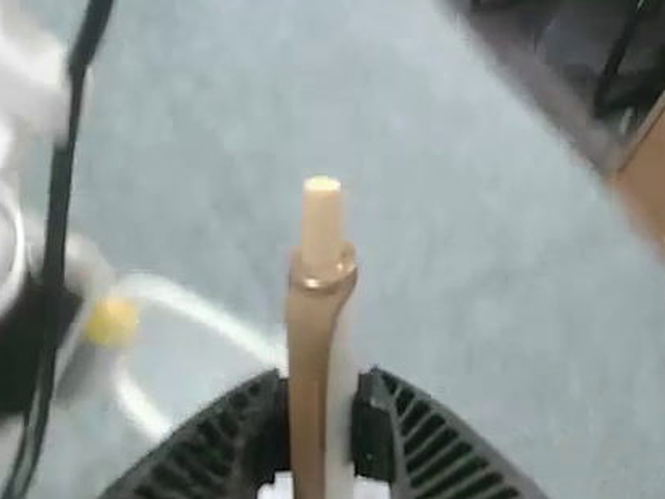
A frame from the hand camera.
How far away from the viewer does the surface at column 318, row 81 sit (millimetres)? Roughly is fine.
586 mm
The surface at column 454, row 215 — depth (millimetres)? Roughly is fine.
523 mm
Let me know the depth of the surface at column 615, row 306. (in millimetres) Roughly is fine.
499 mm
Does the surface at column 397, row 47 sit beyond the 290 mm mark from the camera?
yes
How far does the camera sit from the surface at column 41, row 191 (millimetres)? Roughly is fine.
485 mm
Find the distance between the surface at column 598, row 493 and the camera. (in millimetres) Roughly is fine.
413 mm
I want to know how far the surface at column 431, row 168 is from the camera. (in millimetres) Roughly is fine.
548 mm
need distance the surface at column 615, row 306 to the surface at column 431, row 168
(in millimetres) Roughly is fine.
165 mm
